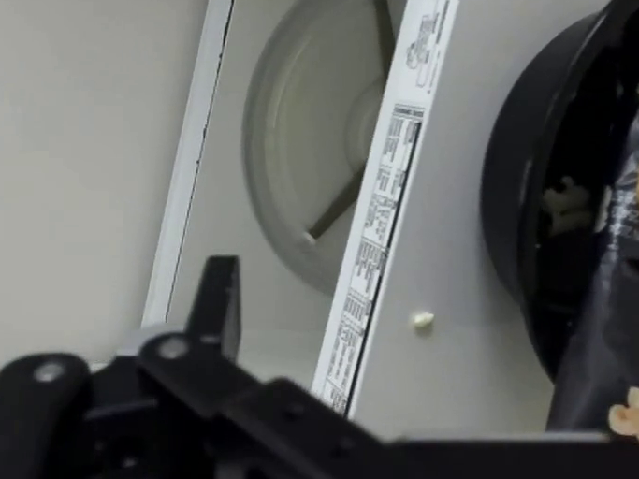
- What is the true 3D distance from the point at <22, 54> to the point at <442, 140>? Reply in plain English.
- I'd say 33.5 cm.
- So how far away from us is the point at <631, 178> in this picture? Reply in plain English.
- Its depth is about 23.6 cm.
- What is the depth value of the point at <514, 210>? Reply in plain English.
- The camera is 24.0 cm from the point at <514, 210>.
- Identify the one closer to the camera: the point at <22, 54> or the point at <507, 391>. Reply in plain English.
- Pretty sure it's the point at <507, 391>.
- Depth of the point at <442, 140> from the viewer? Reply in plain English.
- The depth is 25.9 cm.
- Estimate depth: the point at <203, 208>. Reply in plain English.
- About 50.6 cm from the camera.
